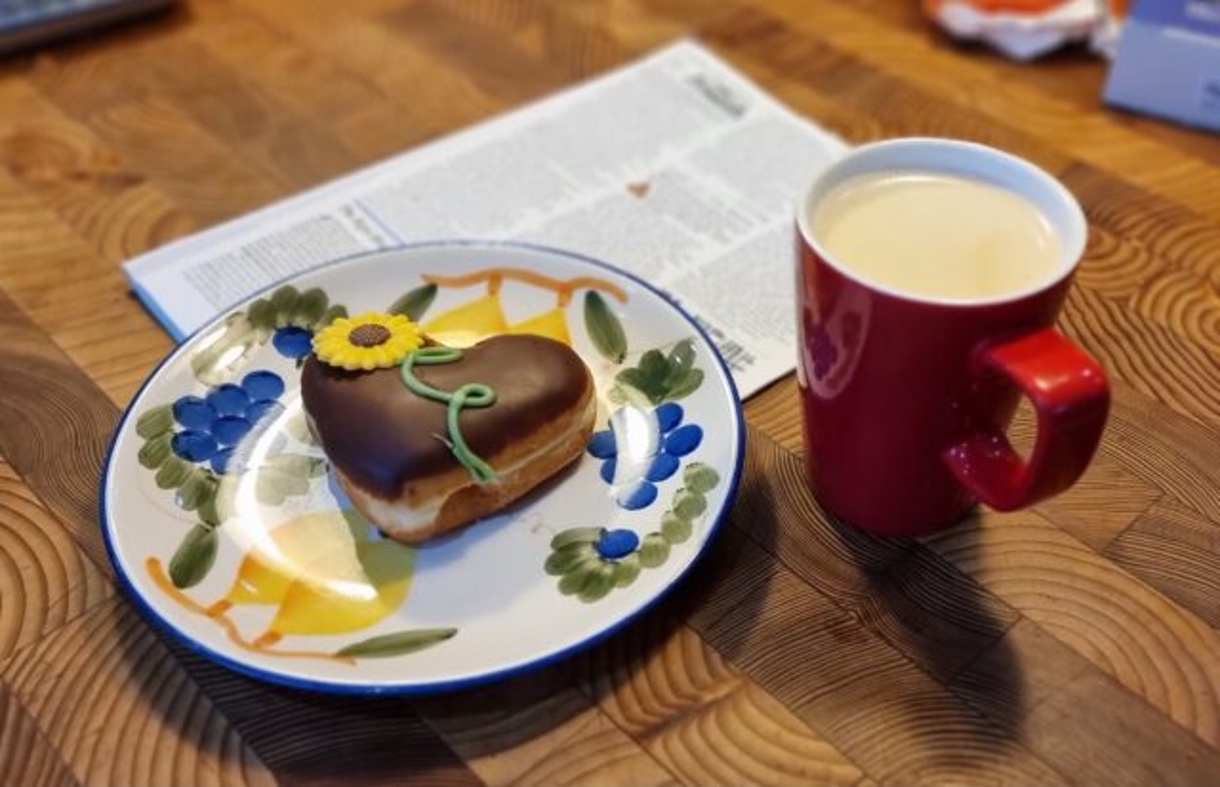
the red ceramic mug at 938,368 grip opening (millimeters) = 111
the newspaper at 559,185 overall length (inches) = 11
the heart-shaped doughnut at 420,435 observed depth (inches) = 21
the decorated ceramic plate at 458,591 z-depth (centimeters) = 55
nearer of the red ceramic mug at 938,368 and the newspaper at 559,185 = red ceramic mug
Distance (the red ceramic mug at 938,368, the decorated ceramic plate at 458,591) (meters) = 0.15
